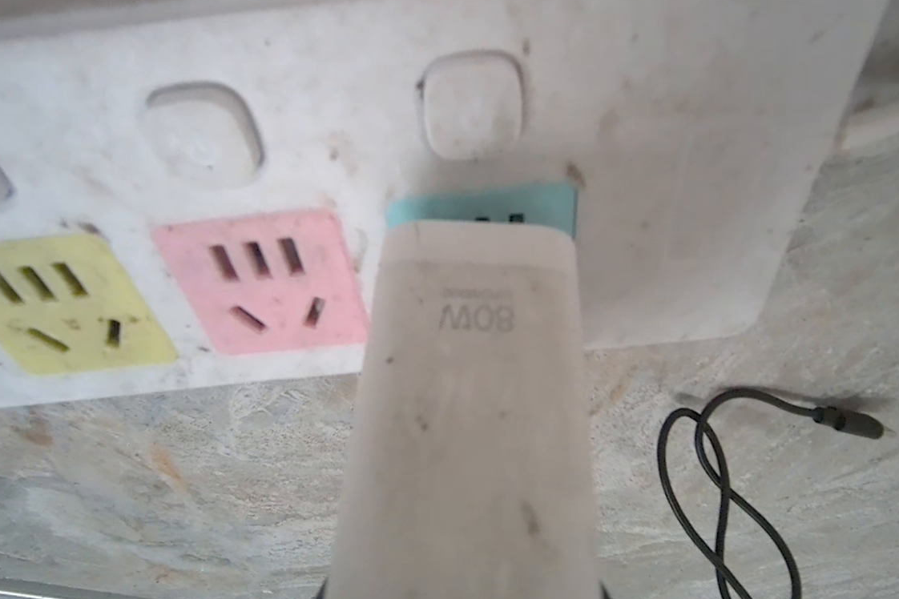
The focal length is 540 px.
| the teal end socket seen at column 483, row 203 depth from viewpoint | 4.0 inches. |
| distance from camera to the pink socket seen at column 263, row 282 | 4.5 inches. |
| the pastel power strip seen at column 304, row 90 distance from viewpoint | 3.4 inches. |
